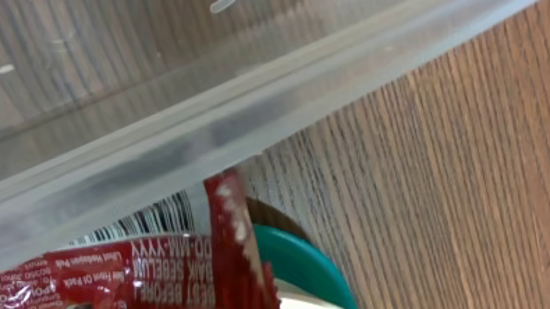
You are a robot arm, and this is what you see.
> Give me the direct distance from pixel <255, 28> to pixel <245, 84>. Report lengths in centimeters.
1.9 centimetres
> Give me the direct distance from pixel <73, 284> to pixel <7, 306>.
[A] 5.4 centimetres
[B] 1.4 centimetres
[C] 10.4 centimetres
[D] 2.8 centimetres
B
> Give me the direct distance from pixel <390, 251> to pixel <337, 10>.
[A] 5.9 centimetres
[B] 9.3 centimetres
B
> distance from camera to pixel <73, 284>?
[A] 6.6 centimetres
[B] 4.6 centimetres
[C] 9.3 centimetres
C
